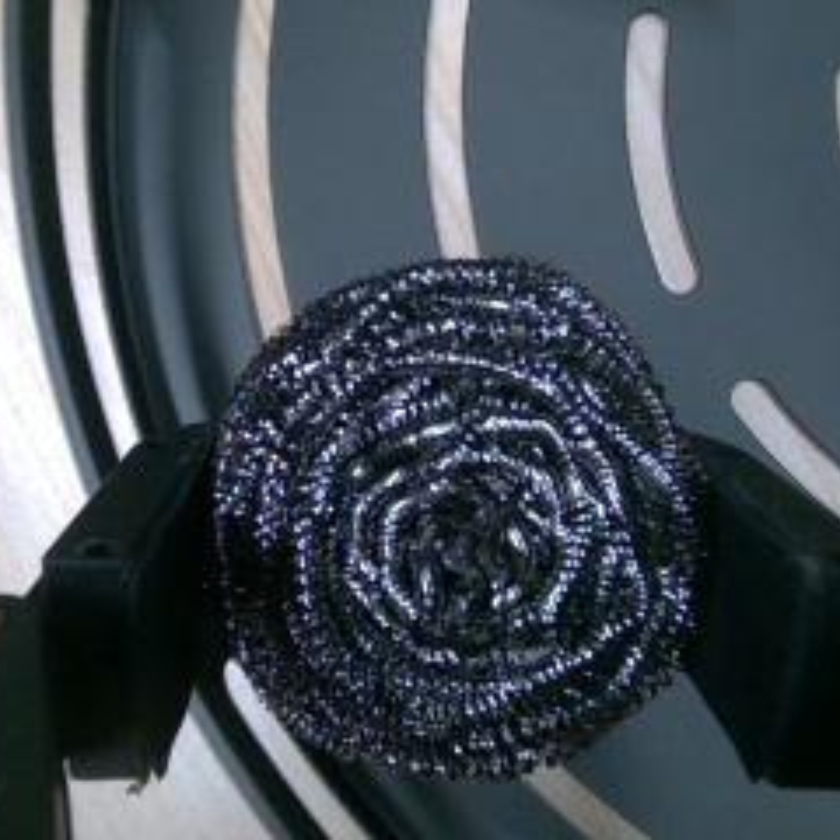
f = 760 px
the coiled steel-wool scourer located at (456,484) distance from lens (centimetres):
7
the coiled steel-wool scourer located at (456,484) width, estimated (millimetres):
45
